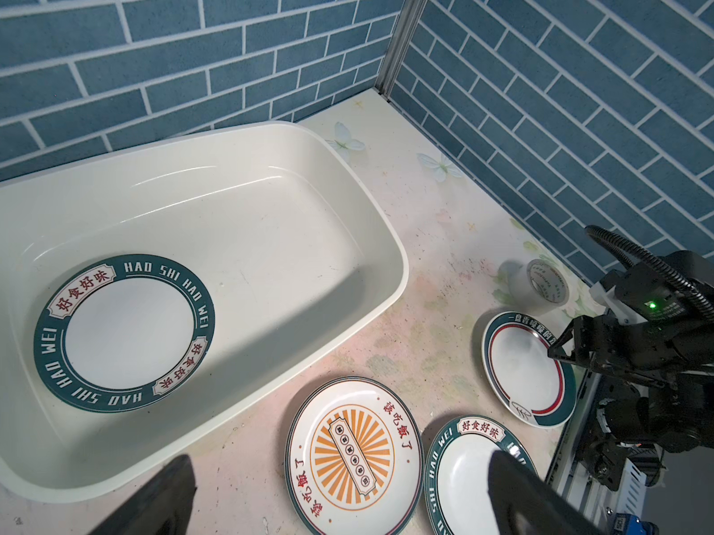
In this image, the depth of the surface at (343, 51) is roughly 63 centimeters.
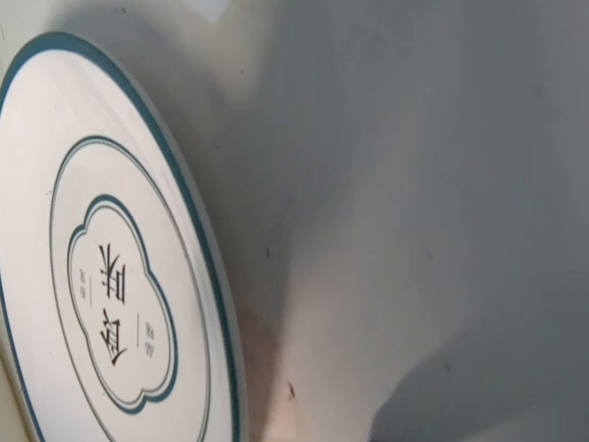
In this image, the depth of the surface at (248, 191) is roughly 11 centimeters.
